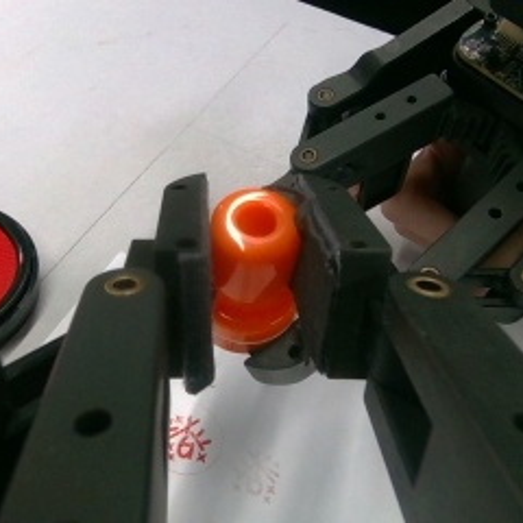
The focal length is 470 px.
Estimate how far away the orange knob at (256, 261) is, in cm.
10.2
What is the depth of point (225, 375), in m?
0.171
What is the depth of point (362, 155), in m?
0.136
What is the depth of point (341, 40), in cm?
38.4
